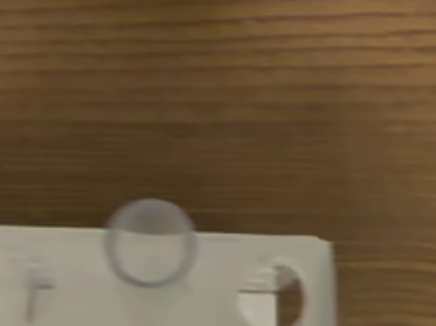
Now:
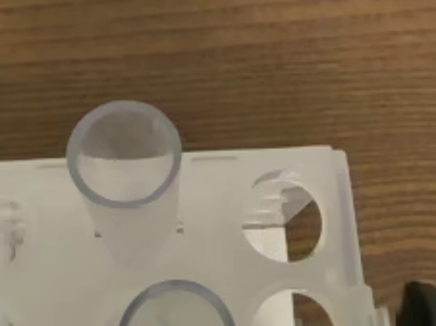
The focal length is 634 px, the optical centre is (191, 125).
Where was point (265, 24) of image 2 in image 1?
[273, 104]
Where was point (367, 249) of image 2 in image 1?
[350, 322]
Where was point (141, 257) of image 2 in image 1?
[152, 319]
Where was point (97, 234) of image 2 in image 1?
[118, 298]
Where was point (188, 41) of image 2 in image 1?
[202, 114]
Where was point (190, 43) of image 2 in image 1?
[204, 116]
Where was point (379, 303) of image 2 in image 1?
out of view
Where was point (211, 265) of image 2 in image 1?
out of view
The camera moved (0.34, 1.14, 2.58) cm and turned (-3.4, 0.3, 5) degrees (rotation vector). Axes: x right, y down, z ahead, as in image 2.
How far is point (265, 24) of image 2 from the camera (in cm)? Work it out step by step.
Match in image 1: (273, 104)
Lens distortion: small
Corrected for the turn = (273, 104) rotated by (3.4, -0.3, -5) degrees = (266, 59)
Shift in y = 59 - 24 = 35 px
Pixels from centre = 59 - 125 = -66 px
Depth = (focal length × move down - pixels from centre × move ahead) / shift = (634 × 1.14 - (-66) × 2.58) / 35 = (722.76 - (-170.28)) / 35 = 893.04 / 35 = 25.5 cm
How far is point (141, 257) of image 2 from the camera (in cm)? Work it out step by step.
Match in image 1: (152, 319)
Lens distortion: small
Corrected for the turn = (152, 319) rotated by (3.4, -0.3, -5) degrees = (164, 281)
Shift in y = 281 - 257 = 24 px
Pixels from centre = 281 - 125 = 156 px
Depth = (focal length × move down - pixels from centre × move ahead) / shift = (634 × 1.14 - 156 × 2.58) / 24 = (722.76 - 402.48) / 24 = 320.28 / 24 = 13.3 cm
